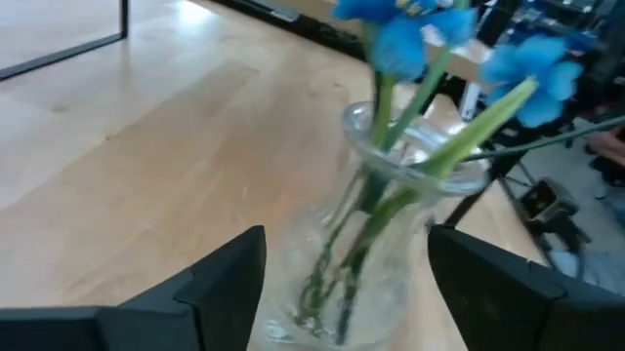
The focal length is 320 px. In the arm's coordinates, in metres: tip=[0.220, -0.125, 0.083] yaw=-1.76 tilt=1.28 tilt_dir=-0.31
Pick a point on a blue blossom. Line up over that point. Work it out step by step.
Blue blossom: at (530, 58)
Where the gripper would land: below the image
Gap right in the image ≈ 0.052 m
Gap up in the image ≈ 0.051 m
Image right, in the arm's axes = (cos(yaw), sin(yaw)) = (cos(-1.76), sin(-1.76)) = (-0.188, -0.982)
Image up, in the arm's axes = (-sin(yaw), cos(yaw)) = (0.982, -0.188)
Move = gap right × image right + gap up × image up = 0.052 × (-0.188, -0.982) + 0.051 × (0.982, -0.188) = (0.040, -0.061) m
New position = tip + move = (0.220, -0.125) + (0.040, -0.061) = (0.260, -0.186) m
Length of the move = √(0.040² + (-0.061)²) = 0.073 m
Lined up before moving (within 0.02 m)? 0.073 ≥ 0.02, so no
